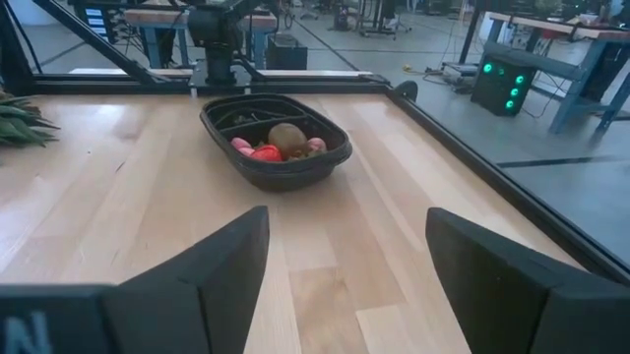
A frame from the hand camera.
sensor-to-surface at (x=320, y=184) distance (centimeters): 41
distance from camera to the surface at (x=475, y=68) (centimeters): 310
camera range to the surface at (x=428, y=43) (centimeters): 408
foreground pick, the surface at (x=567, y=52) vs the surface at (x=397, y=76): surface at (x=567, y=52)
